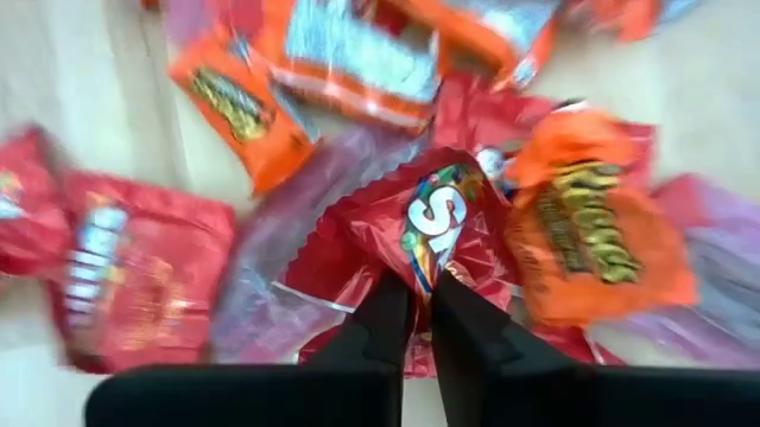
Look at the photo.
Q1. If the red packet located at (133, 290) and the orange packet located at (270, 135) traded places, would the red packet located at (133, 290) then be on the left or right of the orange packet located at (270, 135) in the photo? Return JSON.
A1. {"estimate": "right"}

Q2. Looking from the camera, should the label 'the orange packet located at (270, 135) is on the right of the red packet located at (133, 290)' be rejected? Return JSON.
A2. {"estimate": "no"}

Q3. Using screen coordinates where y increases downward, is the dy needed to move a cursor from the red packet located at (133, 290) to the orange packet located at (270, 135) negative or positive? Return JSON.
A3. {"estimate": "negative"}

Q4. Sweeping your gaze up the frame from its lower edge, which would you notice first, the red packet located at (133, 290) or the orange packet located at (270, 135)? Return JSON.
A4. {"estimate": "the red packet"}

